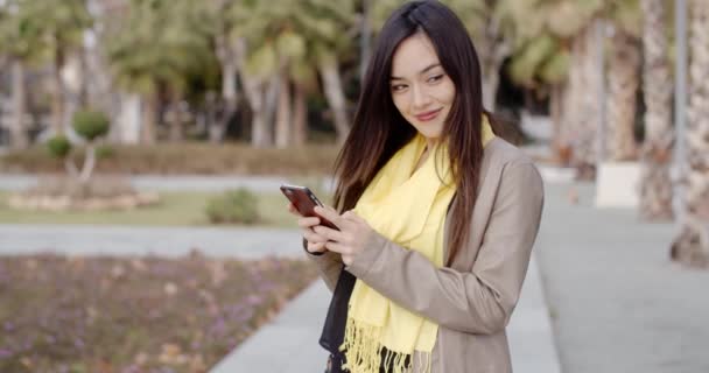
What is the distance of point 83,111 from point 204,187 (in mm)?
7093

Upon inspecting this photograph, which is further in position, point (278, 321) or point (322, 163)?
point (322, 163)

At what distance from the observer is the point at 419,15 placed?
2109mm

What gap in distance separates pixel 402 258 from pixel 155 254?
927 centimetres

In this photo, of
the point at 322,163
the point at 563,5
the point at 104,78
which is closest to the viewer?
the point at 563,5

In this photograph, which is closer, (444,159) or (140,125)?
(444,159)

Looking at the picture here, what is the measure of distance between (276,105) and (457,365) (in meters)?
45.4

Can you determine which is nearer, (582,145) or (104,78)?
(582,145)

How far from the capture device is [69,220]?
15.7 metres

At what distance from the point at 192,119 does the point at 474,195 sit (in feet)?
204

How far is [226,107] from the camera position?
42.3 meters

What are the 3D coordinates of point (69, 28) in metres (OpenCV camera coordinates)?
(-10.49, -5.81, 36.34)

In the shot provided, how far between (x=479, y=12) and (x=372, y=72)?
117 feet

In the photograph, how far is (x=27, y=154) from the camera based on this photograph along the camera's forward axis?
32.3 meters

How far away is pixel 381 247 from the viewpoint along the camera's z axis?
6.58 ft

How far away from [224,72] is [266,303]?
1524 inches

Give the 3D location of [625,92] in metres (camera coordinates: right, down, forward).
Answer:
(6.46, -2.24, 23.55)

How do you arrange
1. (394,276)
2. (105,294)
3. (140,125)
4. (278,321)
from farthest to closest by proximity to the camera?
(140,125) > (105,294) > (278,321) > (394,276)

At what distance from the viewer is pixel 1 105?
2936 inches

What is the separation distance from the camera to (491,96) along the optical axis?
3822cm

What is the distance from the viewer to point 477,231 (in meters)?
2.07

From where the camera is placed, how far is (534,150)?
161 ft

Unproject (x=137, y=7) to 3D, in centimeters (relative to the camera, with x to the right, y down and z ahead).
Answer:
(-888, -731, 4031)
